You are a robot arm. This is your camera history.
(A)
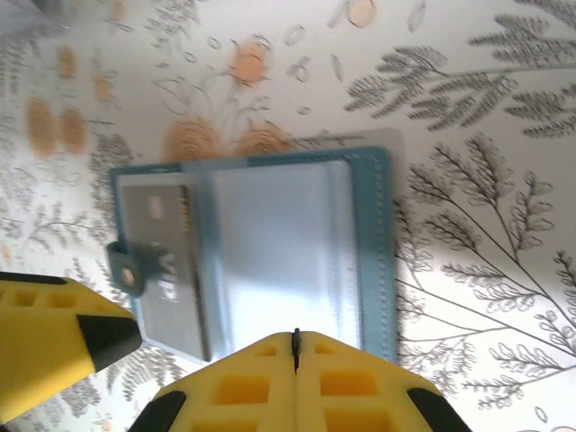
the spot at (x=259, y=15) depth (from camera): 135 mm.
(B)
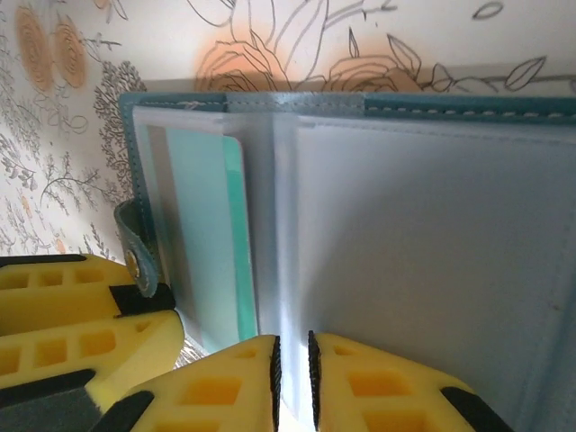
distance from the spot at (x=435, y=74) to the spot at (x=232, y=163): 50 mm.
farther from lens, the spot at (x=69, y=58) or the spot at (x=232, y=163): The spot at (x=69, y=58).
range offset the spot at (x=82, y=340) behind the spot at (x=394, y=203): 34 mm.
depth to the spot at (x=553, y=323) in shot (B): 58 mm.
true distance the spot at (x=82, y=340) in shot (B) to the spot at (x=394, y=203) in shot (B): 98 mm.
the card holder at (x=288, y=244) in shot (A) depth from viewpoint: 135 mm.
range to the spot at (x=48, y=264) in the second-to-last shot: 268 mm.
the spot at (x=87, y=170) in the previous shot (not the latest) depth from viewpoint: 216 mm.
